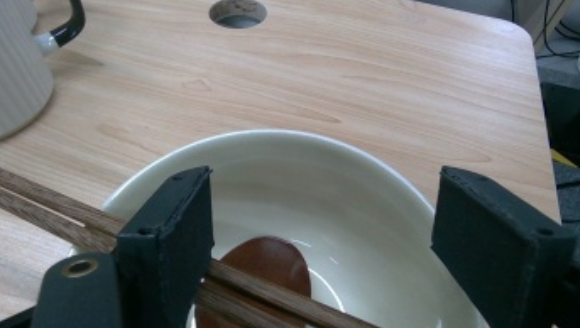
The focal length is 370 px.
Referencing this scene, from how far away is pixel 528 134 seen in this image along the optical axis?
24.5cm

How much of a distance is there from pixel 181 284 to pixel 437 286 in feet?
0.269

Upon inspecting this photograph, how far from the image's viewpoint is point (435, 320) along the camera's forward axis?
117mm

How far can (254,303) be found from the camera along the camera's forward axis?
8.3 cm

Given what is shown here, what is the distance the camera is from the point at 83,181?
0.204 meters

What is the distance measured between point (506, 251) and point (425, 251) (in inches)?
2.15

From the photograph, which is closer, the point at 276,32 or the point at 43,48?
the point at 43,48

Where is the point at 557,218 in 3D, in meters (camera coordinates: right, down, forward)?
(0.151, 0.031, 0.204)

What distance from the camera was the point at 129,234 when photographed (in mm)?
66

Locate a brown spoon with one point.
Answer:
(261, 273)

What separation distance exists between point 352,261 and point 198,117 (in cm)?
14.0

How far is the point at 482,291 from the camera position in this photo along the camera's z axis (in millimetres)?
79

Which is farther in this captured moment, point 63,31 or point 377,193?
point 63,31

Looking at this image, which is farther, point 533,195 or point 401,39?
point 401,39

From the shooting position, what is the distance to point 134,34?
29.1 cm

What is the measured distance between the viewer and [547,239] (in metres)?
0.064

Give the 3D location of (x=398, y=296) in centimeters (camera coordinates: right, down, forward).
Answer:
(4.1, 5.0, 13.8)

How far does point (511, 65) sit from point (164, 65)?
10.61 inches
